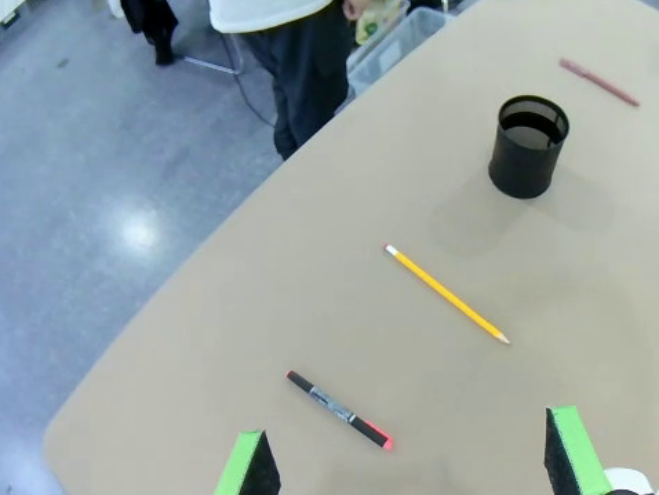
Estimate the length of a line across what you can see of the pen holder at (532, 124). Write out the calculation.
Physical size ≈ 7.4 cm
Edge pixels: (496, 137), (558, 157)
Apparent size = sqrt((558 - 496)^2 + (157 - 137)^2) = 65 px
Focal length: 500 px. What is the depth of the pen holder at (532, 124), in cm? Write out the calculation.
Distance = focal length * physical size / apparent size = 500 * 7.4 / 65 = 56.9 cm
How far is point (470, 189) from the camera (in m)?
0.61
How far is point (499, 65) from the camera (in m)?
0.70
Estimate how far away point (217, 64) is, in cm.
204.2
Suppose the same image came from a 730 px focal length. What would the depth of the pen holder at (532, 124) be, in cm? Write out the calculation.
Distance = focal length * physical size / apparent size = 730 * 7.4 / 65 = 83.1 cm
